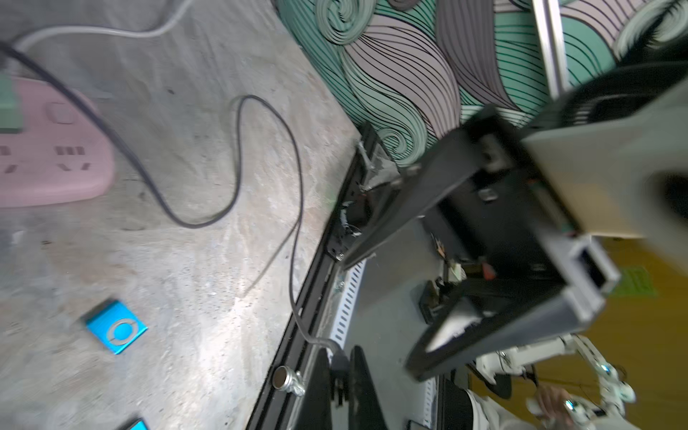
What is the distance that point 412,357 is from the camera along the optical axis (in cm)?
13.4

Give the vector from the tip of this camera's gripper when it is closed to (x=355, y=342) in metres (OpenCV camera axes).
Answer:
(0.030, 0.169, 0.367)

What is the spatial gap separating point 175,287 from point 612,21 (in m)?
0.78

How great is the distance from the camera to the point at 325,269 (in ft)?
1.47

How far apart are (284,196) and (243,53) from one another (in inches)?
9.50

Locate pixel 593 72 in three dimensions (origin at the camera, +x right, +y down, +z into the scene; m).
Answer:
(0.501, -0.271, 0.474)

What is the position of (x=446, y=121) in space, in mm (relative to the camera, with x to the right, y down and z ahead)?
(279, -240, 628)

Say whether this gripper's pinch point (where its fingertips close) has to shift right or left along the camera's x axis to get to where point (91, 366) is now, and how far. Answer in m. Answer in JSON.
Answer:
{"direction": "left", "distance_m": 0.227}

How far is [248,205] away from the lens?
14.35 inches

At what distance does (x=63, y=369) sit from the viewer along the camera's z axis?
0.21 metres

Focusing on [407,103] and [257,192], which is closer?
[257,192]

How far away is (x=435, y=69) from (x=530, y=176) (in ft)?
1.79

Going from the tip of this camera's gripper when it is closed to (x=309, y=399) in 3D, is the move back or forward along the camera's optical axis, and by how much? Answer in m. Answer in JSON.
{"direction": "back", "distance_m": 0.028}

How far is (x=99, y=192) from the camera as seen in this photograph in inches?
9.17

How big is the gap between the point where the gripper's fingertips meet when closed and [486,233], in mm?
105

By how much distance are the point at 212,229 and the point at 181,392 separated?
17.4cm

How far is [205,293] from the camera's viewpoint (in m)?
0.30

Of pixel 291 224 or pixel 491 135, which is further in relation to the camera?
pixel 291 224

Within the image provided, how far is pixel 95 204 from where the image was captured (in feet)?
0.80

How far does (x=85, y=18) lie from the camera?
0.27 m

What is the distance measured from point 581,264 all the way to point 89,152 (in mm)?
377

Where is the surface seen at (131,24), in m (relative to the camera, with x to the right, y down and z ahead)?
(-0.259, -0.228, 0.300)

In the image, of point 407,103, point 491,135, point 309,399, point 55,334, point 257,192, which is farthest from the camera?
point 407,103

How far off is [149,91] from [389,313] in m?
0.57

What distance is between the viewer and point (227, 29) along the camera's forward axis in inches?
15.78

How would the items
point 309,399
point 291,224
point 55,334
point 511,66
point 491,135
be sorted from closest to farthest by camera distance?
point 309,399
point 491,135
point 55,334
point 291,224
point 511,66

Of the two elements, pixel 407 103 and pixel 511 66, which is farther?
pixel 407 103
